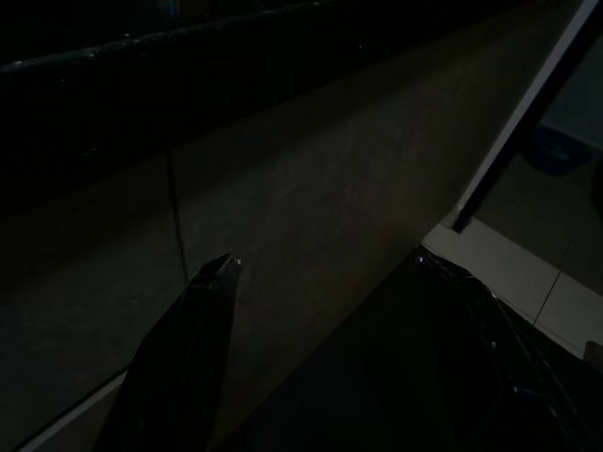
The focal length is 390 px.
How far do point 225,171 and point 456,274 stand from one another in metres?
0.173

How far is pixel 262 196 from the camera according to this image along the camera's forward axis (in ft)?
0.942

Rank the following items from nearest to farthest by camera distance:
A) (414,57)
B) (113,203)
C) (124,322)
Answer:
(113,203) < (124,322) < (414,57)

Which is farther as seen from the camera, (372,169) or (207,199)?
(372,169)

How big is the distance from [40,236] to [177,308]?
0.119 metres

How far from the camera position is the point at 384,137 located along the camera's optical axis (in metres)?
0.407

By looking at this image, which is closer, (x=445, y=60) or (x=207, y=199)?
(x=207, y=199)

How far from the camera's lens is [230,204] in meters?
0.262

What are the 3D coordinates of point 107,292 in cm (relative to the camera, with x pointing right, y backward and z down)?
(-11.3, -22.1, 4.4)

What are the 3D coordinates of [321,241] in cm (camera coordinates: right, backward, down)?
(2.1, -44.4, 2.8)

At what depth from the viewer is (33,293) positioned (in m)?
0.182

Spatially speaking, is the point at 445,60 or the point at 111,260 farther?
the point at 445,60

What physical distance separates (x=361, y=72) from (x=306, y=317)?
42.4 cm

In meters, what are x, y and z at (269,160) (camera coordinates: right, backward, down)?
(-0.023, -0.266, -0.039)

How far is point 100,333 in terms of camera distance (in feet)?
0.783

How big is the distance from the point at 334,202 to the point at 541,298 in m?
0.979

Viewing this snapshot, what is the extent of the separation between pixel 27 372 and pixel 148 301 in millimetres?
73

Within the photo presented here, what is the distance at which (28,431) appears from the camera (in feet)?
0.803

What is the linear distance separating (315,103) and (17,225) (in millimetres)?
187

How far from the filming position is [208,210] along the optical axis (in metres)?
0.247

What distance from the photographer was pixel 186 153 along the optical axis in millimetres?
202

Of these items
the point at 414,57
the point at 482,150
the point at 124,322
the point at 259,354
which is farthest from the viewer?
the point at 482,150

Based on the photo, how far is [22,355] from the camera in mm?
201
